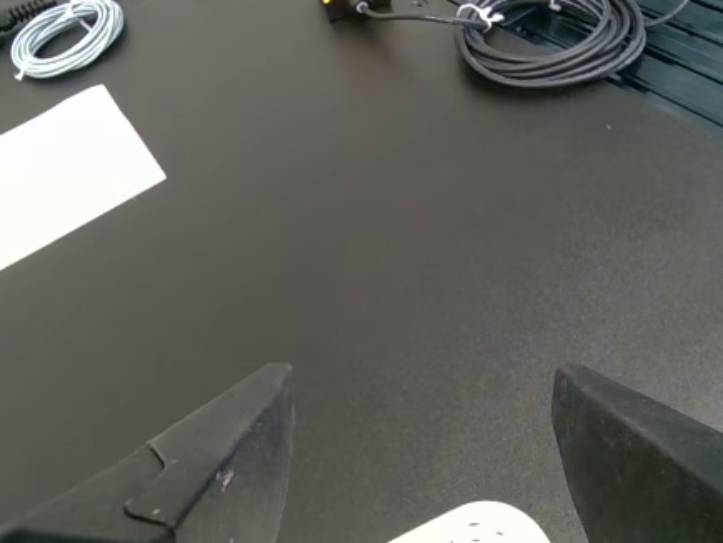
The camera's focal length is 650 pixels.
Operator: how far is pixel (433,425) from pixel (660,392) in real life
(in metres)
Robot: ~0.135 metres
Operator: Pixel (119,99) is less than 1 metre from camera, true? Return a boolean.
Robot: True
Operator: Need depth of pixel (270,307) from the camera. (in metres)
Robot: ~0.484 metres
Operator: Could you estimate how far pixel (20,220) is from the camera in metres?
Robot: ~0.611 metres
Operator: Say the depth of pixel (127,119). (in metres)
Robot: ~0.689 metres
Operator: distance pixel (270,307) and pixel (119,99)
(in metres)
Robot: ~0.377 metres
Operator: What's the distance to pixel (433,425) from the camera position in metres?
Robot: ~0.397 metres
